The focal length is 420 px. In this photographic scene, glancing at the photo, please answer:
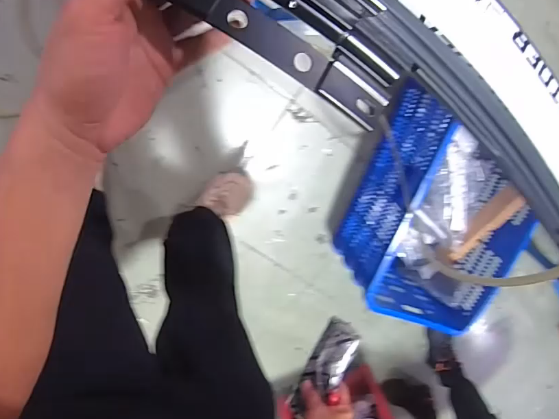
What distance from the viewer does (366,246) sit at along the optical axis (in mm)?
1109

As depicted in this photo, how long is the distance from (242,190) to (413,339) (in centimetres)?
96.0

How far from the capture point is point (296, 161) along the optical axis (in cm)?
118.6

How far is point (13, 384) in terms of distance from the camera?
0.732ft

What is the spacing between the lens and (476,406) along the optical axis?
1.256 meters

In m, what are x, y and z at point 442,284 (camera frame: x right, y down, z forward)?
(0.520, 0.217, 1.244)

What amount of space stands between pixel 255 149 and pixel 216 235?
288 mm

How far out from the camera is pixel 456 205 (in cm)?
118.4

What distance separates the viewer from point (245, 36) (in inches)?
9.30

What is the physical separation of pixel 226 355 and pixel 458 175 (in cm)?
84.8

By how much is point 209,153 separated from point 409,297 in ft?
2.240

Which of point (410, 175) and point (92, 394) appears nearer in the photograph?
point (92, 394)

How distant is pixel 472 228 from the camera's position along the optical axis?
1238 millimetres

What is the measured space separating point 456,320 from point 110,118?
4.105 ft

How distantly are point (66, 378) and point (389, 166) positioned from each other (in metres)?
0.942

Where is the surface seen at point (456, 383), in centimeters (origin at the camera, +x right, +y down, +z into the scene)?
(68.1, 59.7, 135.7)

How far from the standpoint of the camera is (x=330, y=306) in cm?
134.6

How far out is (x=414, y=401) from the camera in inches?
65.16

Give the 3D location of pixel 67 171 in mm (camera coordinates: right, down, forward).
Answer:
(-118, -23, 217)
